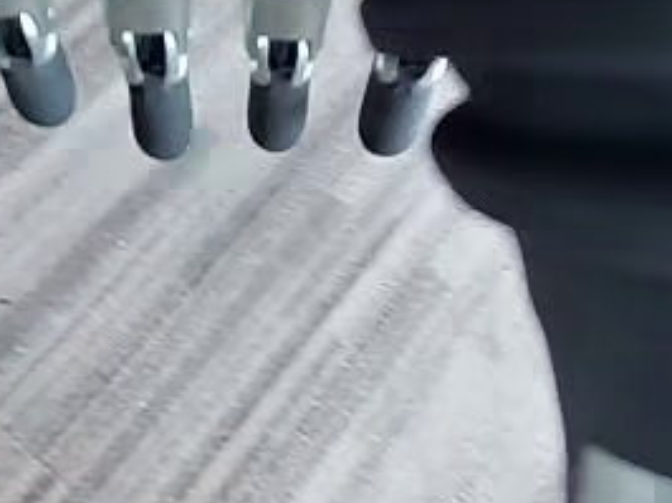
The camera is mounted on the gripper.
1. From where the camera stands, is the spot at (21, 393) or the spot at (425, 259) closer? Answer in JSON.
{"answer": "spot at (21, 393)"}
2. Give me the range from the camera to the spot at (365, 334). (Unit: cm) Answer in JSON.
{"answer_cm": 56.4}
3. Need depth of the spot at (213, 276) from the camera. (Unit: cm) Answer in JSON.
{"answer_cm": 53.8}
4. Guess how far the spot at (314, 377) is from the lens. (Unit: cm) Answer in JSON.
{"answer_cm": 53.9}
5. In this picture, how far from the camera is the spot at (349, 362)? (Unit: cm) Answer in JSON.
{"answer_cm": 55.2}
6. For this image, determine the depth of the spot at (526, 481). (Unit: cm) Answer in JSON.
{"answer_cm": 57.0}
